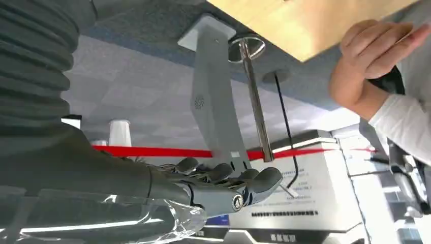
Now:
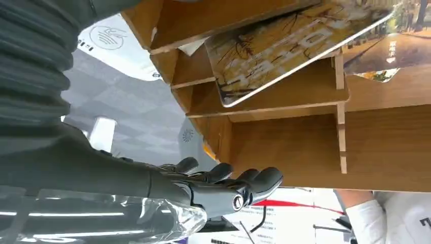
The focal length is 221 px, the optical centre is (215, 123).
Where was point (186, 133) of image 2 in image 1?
[197, 101]
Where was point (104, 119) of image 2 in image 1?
[117, 121]
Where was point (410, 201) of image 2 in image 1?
out of view
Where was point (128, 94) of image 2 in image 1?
[132, 87]
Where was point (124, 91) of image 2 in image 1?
[128, 85]
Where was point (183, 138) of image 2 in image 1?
[196, 106]
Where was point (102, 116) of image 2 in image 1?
[115, 119]
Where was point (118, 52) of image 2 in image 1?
out of view
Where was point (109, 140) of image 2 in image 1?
[128, 140]
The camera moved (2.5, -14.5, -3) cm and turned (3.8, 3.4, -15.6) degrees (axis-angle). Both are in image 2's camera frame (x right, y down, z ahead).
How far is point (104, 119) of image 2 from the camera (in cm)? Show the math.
Match in image 1: (117, 121)
Lens distortion: small
Corrected for the turn = (117, 121) rotated by (-3.8, -3.4, 15.6) degrees = (104, 107)
Shift in y = 107 - 119 = -12 px
Pixels from centre = 107 - 123 = -16 px
Depth = (focal length · move down - pixels from centre · move ahead) / shift = (221 · (-14.5) - (-16) · (-3)) / (-12) = (-3204.5 - 48) / (-12) = -3252.5 / (-12) = 271.0 cm
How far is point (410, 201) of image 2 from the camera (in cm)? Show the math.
Match in image 1: out of view, so can't triangulate
Depth ≈ 62.6 cm
